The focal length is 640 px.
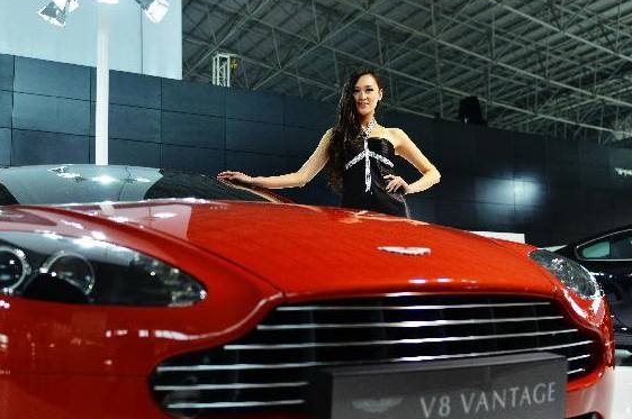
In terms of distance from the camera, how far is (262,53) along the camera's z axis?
54.3 ft

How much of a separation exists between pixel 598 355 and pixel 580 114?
71.2 feet

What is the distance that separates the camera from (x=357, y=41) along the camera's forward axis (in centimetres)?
1581

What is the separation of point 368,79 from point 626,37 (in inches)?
601

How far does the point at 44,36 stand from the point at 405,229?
6376 mm

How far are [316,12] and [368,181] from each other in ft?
40.4

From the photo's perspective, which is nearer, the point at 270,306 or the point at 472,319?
the point at 270,306

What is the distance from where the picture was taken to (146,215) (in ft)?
4.15

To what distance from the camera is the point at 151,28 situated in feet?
23.7

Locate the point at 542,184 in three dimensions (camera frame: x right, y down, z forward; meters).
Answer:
(3.66, -0.39, 10.44)

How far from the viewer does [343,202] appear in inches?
97.8

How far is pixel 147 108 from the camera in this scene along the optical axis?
285 inches

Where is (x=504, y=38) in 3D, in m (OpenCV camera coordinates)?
(4.31, -3.89, 15.02)

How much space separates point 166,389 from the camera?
860mm

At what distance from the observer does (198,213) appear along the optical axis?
135 cm

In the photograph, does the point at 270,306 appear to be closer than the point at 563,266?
Yes

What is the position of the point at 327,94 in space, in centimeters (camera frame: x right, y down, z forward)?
(33, -321, 1842)

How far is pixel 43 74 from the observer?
262 inches

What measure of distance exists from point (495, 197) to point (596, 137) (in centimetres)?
1656

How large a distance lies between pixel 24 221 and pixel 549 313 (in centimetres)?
97

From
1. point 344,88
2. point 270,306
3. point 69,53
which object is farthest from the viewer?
point 69,53

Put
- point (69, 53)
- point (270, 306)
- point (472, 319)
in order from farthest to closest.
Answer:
1. point (69, 53)
2. point (472, 319)
3. point (270, 306)
